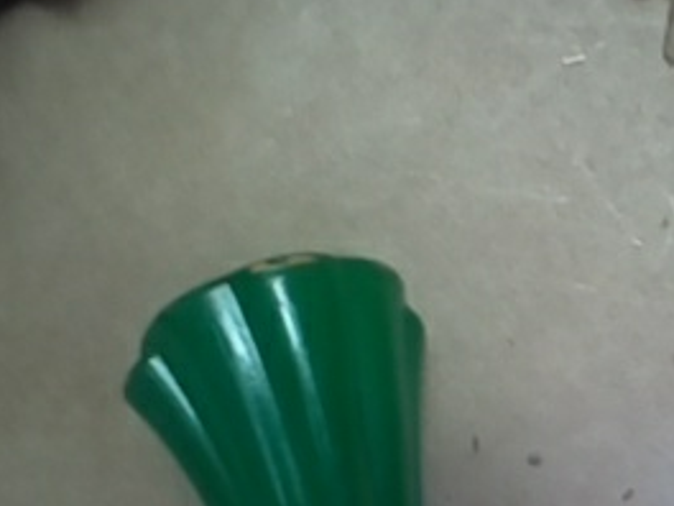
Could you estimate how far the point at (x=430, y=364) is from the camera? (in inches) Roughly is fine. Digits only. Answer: 3
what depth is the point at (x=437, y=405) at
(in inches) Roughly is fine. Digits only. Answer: 3
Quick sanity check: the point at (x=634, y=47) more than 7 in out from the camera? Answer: Nope
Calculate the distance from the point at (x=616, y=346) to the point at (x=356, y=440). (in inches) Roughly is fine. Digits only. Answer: 1
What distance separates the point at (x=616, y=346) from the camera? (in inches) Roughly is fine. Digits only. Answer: 3
